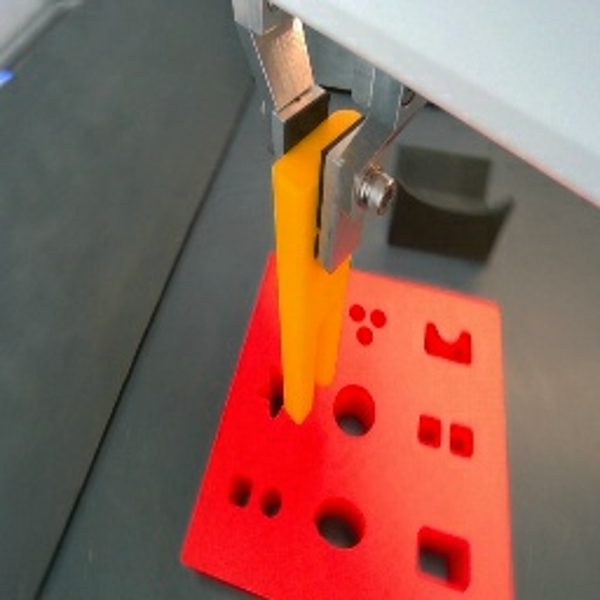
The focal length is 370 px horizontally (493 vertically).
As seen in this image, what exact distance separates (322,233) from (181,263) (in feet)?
1.18

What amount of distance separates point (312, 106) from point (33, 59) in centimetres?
38.7

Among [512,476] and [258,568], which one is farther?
[512,476]

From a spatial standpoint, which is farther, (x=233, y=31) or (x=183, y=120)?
(x=233, y=31)

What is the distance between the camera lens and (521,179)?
1.633ft

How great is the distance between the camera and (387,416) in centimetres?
30.8

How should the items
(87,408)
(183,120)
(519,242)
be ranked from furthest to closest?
(183,120), (519,242), (87,408)

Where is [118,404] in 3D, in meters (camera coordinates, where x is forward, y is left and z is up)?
(0.377, 0.180, -0.079)

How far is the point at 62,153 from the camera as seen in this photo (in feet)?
1.21

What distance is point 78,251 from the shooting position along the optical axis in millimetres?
366

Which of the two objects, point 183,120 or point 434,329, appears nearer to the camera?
point 434,329

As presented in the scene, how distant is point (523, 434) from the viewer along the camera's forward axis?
1.134 feet

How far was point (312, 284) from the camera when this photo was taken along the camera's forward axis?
0.15 meters

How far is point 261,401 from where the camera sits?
1.046ft

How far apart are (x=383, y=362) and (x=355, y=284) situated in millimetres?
69

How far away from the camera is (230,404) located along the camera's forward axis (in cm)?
31.9

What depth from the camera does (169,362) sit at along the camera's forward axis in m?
0.40

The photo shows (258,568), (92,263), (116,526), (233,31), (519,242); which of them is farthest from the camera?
(233,31)

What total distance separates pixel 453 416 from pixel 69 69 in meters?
0.47

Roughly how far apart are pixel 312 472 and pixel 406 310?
0.15m

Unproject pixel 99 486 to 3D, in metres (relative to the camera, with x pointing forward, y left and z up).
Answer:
(0.341, 0.181, -0.129)

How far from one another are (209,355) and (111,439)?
114mm

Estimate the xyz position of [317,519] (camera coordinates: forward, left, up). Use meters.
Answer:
(0.294, -0.020, -0.131)
